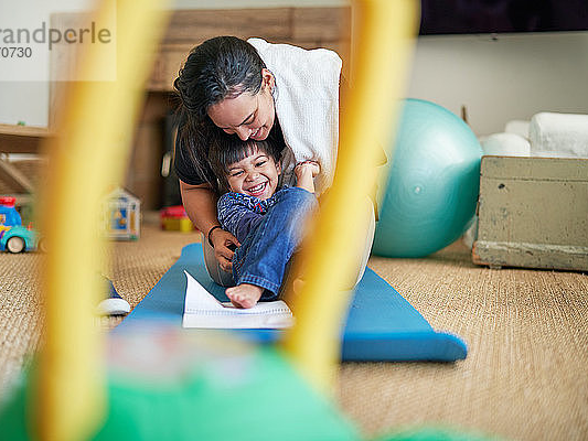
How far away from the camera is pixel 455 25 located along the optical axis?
10.4ft

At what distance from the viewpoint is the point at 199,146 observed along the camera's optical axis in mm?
1242

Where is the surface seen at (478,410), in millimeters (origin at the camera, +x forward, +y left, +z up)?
(780, -237, -244)

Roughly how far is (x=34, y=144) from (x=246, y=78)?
2091 millimetres

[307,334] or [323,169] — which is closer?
[307,334]

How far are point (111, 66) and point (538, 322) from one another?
1121 millimetres

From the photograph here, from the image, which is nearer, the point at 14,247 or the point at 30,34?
the point at 14,247

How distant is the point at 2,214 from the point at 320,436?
2.11 meters

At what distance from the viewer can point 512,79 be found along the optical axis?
3270 millimetres

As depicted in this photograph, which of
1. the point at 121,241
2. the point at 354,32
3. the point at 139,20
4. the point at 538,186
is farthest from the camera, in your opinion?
the point at 121,241

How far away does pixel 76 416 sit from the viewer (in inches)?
15.8

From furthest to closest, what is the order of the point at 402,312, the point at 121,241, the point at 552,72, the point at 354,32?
1. the point at 552,72
2. the point at 121,241
3. the point at 402,312
4. the point at 354,32

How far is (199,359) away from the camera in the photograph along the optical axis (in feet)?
1.55

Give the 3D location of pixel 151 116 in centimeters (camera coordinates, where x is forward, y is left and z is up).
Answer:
(369, 88, 64)

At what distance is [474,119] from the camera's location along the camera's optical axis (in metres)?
3.32

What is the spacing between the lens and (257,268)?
42.5 inches

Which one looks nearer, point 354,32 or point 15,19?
point 354,32

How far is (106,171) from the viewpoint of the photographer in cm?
38

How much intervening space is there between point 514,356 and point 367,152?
2.25ft

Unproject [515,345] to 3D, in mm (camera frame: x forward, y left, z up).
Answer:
(1079, -393, -222)

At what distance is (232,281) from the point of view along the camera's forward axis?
1.33 metres

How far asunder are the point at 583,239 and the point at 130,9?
6.16 feet

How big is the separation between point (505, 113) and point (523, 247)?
153cm
